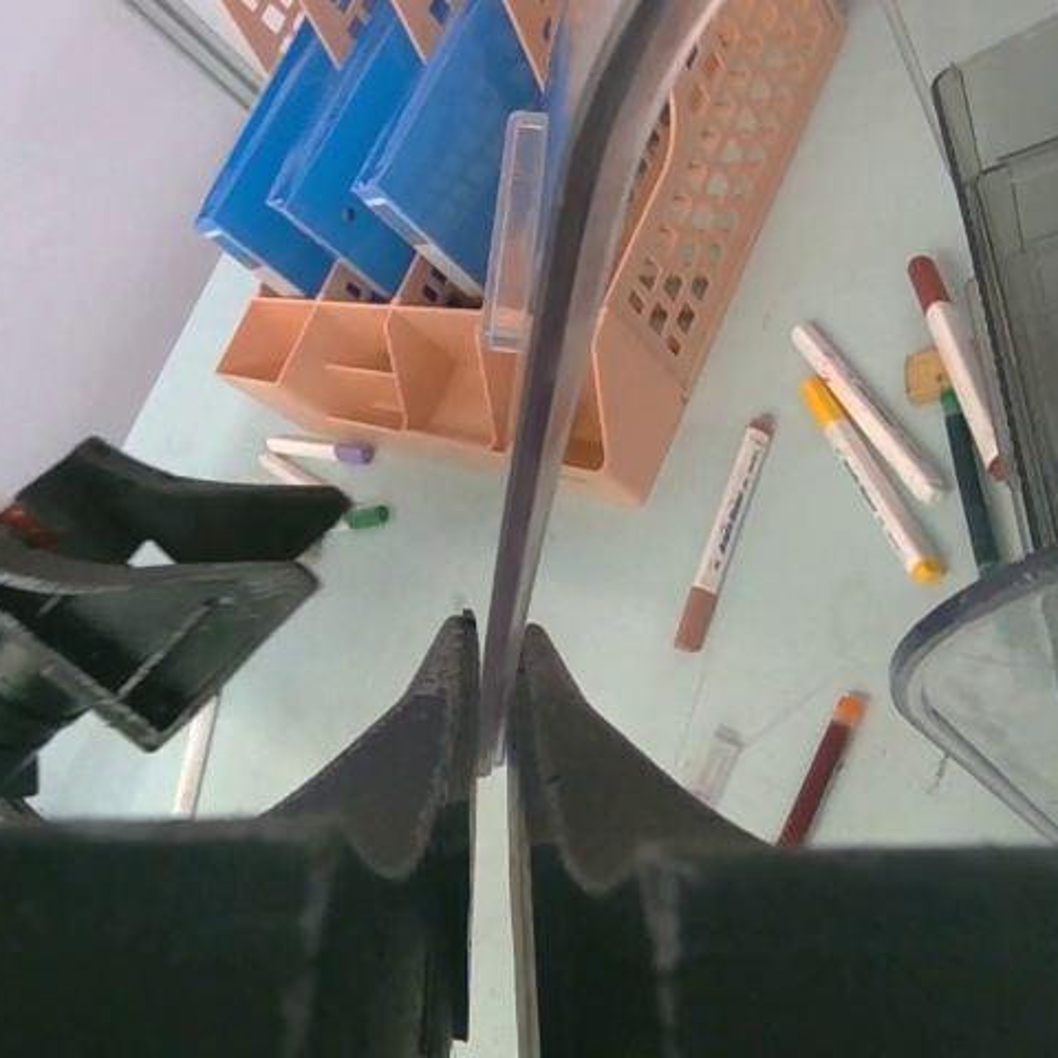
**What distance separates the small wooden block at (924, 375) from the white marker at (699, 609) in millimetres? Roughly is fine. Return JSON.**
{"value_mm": 150}

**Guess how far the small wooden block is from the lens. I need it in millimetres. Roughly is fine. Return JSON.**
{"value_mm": 436}

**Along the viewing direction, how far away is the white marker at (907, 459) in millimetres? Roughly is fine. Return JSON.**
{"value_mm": 423}

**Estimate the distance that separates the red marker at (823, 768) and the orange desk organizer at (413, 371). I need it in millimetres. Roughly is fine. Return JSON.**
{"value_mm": 332}

